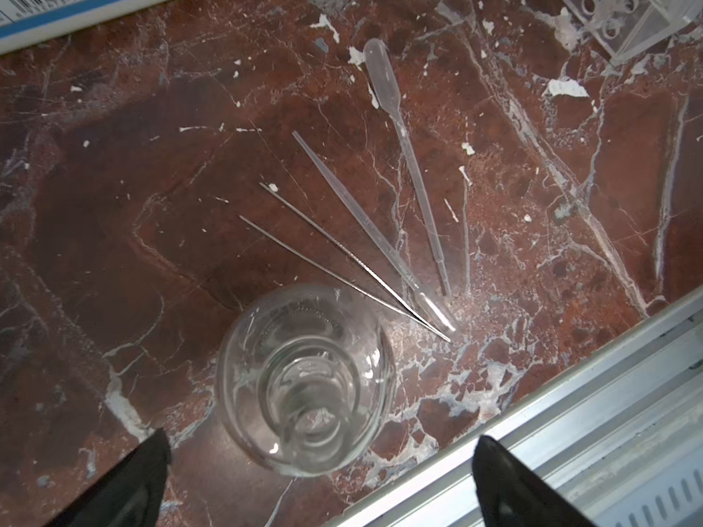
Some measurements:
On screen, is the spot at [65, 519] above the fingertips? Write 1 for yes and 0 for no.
0.
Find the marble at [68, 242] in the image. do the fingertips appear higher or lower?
In the image, the fingertips appear lower than the marble at [68, 242].
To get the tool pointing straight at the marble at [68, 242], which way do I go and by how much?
Move 13 cm left and 3 cm up to align with the marble at [68, 242].
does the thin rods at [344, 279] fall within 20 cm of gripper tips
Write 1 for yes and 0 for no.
1
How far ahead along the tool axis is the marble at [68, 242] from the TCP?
Estimated 9 cm.
